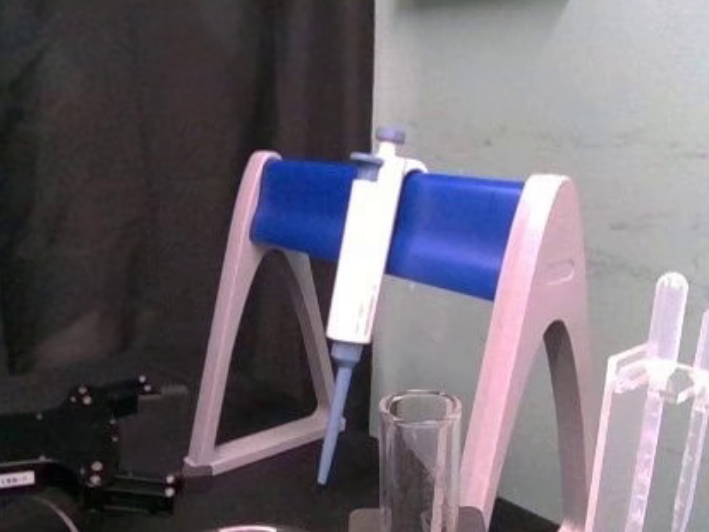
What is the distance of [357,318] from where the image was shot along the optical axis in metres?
0.432

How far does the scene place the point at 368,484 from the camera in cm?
58.1

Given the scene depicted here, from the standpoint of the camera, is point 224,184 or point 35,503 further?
point 224,184

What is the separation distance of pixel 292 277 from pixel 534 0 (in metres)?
0.453

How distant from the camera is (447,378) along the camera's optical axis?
38.71 inches

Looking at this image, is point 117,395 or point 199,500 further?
point 199,500

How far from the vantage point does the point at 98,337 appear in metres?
0.872

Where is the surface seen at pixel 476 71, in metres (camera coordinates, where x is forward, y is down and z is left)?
(0.869, -0.245, -0.154)

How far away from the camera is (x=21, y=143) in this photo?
29.83 inches

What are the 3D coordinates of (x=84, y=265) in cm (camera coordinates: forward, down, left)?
(83.7, 0.0, 33.1)

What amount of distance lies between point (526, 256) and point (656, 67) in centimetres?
45.6

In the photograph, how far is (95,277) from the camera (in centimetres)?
84.8

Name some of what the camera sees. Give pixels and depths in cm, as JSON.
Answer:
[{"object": "test tube", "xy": [423, 484], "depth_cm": 13.3}]

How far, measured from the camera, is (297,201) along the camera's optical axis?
0.528 metres

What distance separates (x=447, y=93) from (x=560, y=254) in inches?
22.72

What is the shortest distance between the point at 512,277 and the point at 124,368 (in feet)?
2.015

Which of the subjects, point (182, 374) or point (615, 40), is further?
point (182, 374)

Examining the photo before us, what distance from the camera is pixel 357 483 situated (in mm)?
583
